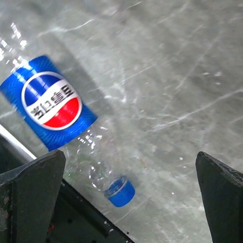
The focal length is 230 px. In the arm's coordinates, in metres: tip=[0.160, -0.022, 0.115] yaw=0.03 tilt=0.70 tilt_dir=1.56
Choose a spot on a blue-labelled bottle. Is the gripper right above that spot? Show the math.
Blue-labelled bottle: at (49, 108)
Going straight down, the gripper lands at: (129, 125)
Gap right in the picture ≈ -0.070 m
Gap up in the picture ≈ 0.024 m
Picture right, in the arm's axes = (cos(yaw), sin(yaw)) = (cos(0.03), sin(0.03)) = (1.000, 0.030)
Picture up, in the arm's axes = (-sin(yaw), cos(yaw)) = (-0.030, 1.000)
Move = gap right · picture right + gap up · picture up = -0.070 · (1.000, 0.030) + 0.024 · (-0.030, 1.000) = (-0.071, 0.022) m
Goal = tip + move = (0.160, -0.022) + (-0.071, 0.022) = (0.089, 0.000) m
Length of the move = √((-0.071)² + 0.022²) = 0.074 m
Lined up (within 0.02 m)? 0.074 ≥ 0.02, so no
